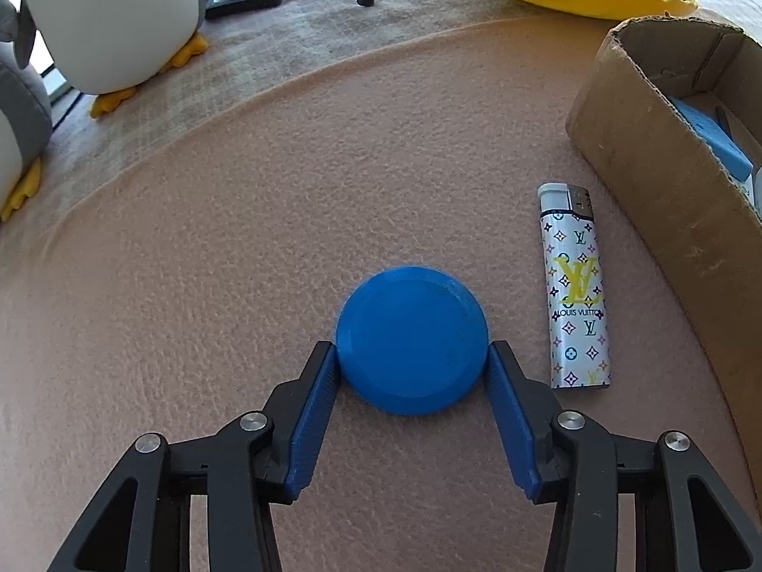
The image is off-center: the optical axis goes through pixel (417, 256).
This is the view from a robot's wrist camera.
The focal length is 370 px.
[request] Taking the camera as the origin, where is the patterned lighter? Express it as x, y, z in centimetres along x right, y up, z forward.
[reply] (5.8, -0.1, 12.8)
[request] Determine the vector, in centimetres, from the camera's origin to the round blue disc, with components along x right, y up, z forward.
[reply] (0.0, -2.4, 11.1)
